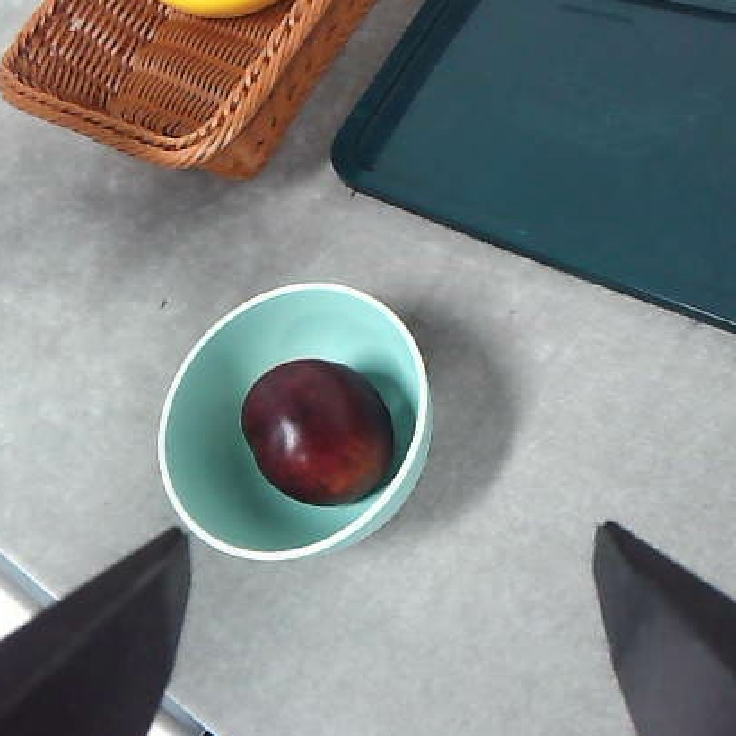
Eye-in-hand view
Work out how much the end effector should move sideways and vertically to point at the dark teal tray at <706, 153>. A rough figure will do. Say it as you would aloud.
six inches to the right, one inch up

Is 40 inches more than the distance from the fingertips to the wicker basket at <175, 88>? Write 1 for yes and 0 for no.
1

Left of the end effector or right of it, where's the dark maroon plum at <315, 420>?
left

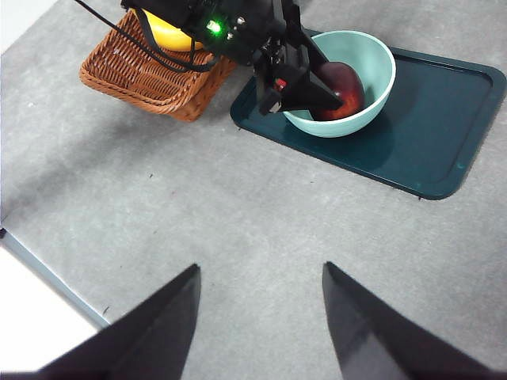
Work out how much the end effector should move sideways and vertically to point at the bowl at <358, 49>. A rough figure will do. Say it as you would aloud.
four inches to the right, three inches up

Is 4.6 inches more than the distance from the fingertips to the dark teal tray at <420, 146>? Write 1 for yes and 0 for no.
0

